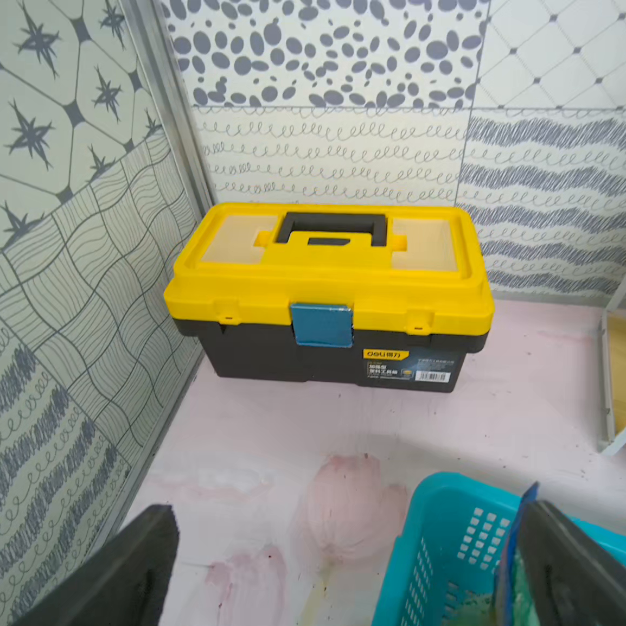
Please tell me the depth of the toolbox @ (309, 292) as seen from the camera.
A) 23.6 centimetres
B) 38.1 centimetres
C) 61.4 centimetres

B

how much do we shift the wrist sideways to center the fingers on the toolbox @ (309, 292)
A) 4.0 centimetres to the right
B) 4.0 centimetres to the left

B

